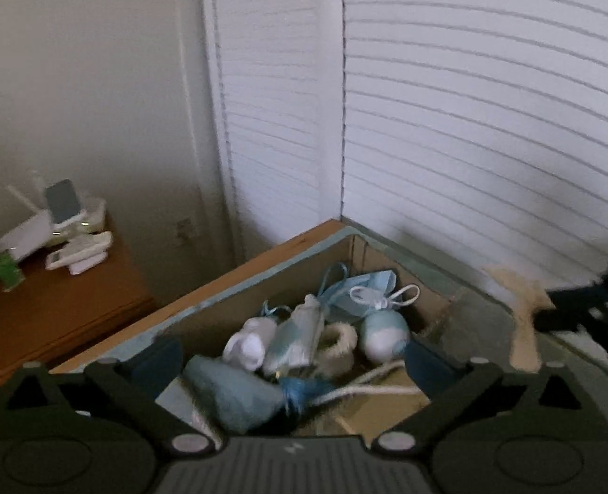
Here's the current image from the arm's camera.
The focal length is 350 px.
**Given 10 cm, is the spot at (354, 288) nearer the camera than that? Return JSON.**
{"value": false}

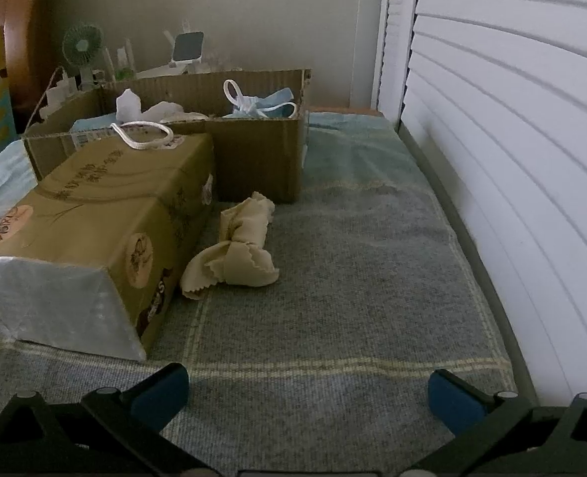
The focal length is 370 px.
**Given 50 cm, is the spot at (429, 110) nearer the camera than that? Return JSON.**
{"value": true}

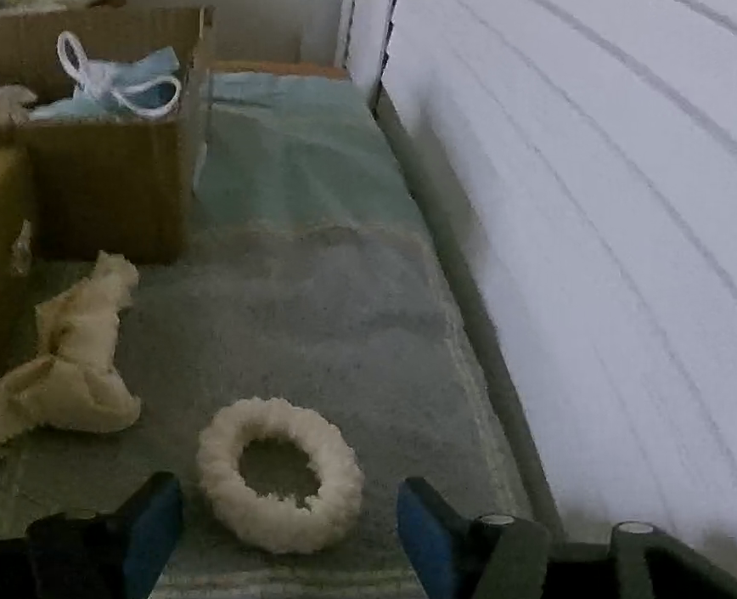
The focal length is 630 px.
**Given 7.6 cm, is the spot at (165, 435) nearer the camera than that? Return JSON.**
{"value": false}

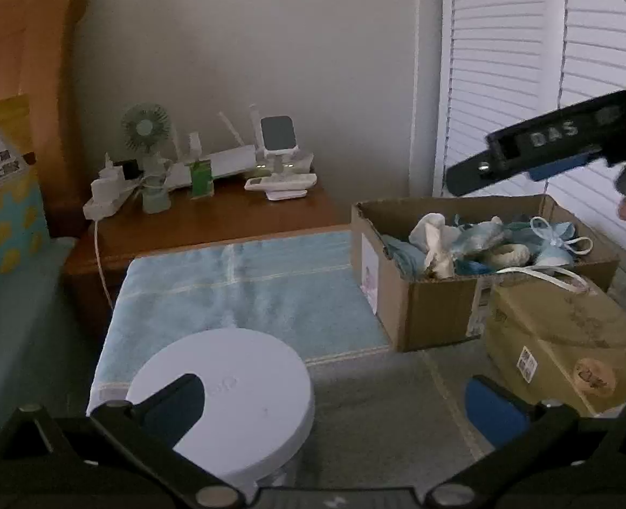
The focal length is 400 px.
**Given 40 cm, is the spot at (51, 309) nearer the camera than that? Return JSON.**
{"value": false}

